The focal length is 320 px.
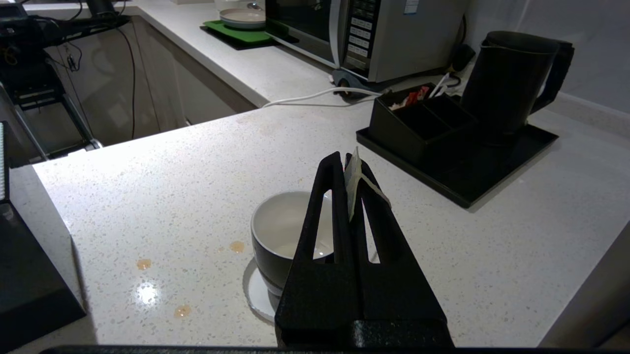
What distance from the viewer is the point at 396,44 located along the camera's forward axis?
752 mm

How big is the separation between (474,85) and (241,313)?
0.569 metres

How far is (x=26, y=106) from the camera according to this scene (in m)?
1.092

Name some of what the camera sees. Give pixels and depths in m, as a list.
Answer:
- cup (278, 230): 0.342 m
- matte-black kettle (506, 78): 0.559 m
- pale tea bag (353, 183): 0.107 m

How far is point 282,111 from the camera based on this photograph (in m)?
0.682

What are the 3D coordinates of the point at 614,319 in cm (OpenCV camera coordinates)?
(82.8, 38.4, 89.2)

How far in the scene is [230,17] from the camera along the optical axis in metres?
1.112

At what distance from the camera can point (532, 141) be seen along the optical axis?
646 mm

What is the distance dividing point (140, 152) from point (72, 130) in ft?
4.158

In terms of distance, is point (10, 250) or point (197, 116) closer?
point (10, 250)

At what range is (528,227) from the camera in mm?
460

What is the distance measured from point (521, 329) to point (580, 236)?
8.27 inches

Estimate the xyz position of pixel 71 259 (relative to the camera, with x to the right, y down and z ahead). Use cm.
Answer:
(-26.5, 8.4, 34.3)

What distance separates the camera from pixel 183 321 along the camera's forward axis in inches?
12.56

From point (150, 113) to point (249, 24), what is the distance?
936mm

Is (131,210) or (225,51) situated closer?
(131,210)

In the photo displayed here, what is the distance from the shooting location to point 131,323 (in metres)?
0.313

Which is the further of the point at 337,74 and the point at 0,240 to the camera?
the point at 337,74
